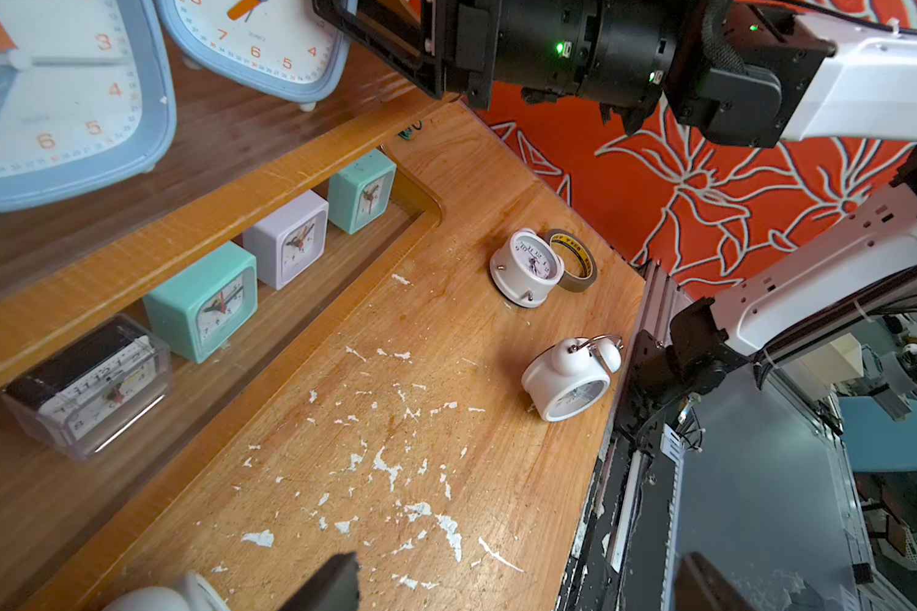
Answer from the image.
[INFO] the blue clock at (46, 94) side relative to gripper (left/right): left
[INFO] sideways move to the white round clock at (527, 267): 20 millimeters right
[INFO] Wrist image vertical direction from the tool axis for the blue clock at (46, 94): up
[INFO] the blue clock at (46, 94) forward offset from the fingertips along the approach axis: 108 millimeters
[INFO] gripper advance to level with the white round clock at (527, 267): 433 millimeters
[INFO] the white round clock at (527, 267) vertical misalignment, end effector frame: 70 millimeters down
